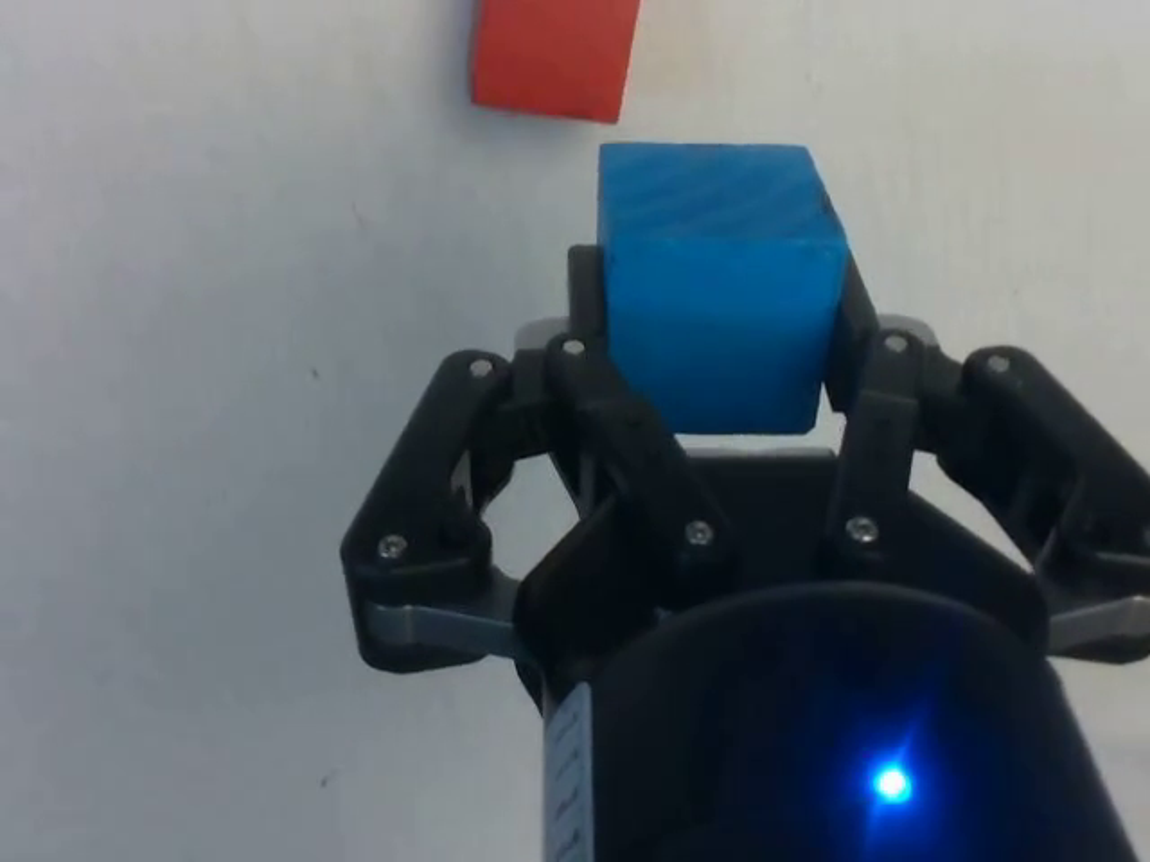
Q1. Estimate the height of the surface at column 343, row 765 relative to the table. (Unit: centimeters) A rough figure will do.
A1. 0 cm.

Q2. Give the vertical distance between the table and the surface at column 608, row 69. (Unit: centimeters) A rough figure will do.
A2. 5 cm.

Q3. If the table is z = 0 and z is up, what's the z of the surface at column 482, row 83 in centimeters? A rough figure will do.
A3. 5 cm.

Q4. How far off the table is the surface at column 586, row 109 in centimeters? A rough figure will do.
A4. 5 cm.

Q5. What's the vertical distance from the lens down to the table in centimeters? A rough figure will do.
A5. 41 cm.

